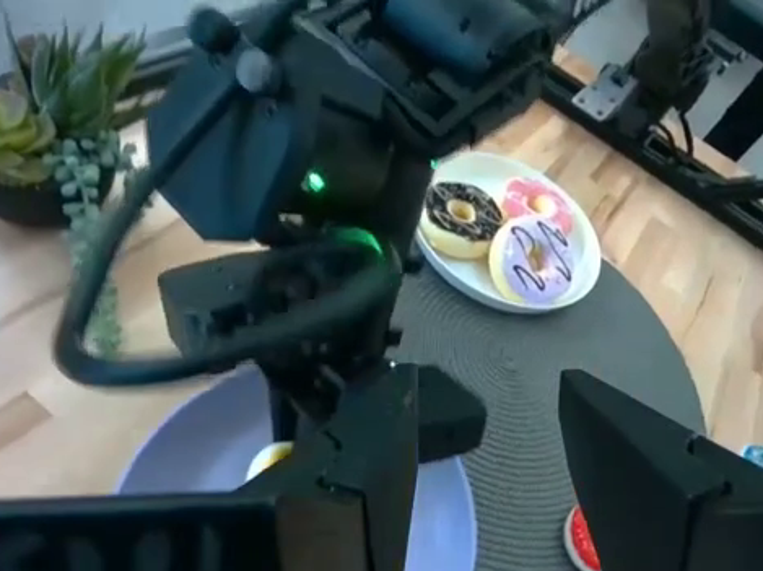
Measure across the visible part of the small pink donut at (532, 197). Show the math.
Actual size ≈ 6.7 cm
Opposite edges: (506, 195), (572, 212)
Size in the image = √((572 - 506)² + (212 - 195)²) = 68 px
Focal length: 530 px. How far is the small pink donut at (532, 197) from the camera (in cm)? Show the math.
Depth = focal length · actual size / size in the image = 530 · 6.7 / 68 = 52.2 cm
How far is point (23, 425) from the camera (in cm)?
29.1
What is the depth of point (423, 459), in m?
0.245
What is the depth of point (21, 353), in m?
0.311
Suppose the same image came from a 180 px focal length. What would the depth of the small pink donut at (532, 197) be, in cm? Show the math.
Depth = focal length · actual size / size in the image = 180 · 6.7 / 68 = 17.7 cm
